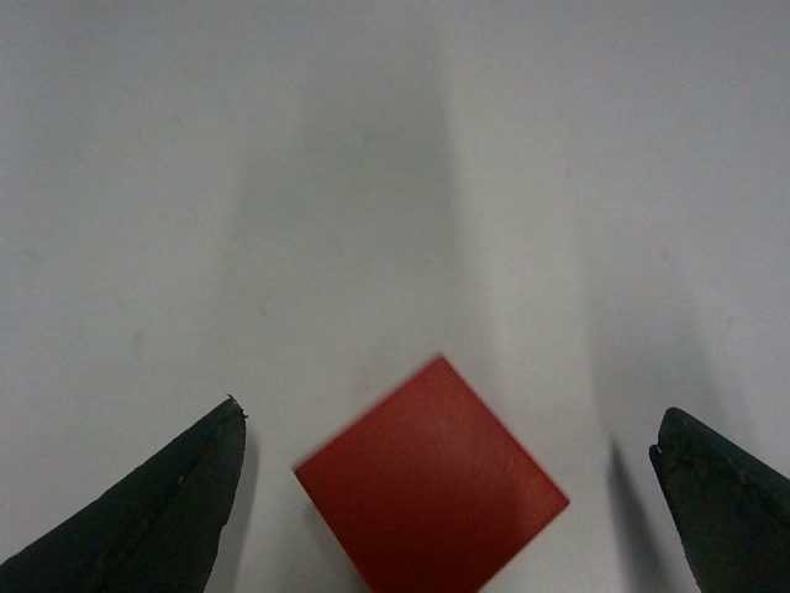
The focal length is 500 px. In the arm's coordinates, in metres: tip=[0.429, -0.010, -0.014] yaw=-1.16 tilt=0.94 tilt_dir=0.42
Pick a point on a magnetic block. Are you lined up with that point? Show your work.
Magnetic block: at (432, 488)
Spot straight below the gripper: (451, 421)
Offset right in the image ≈ -0.005 m
Offset up in the image ≈ -0.013 m
Image right, in the arm's axes = (cos(yaw), sin(yaw)) = (cos(-1.16), sin(-1.16)) = (0.399, -0.917)
Image up, in the arm's axes = (-sin(yaw), cos(yaw)) = (0.917, 0.399)
Move = offset right * image right + offset up * image up = -0.005 * (0.399, -0.917) + (-0.013) * (0.917, 0.399) = (-0.014, -0.001) m
Target = tip + move = (0.429, -0.010) + (-0.014, -0.001) = (0.415, -0.011) m
Distance to move = sqrt((-0.014)^2 + (-0.001)^2) = 0.014 m
Lined up (within 0.02 m)? 0.014 < 0.02, so yes
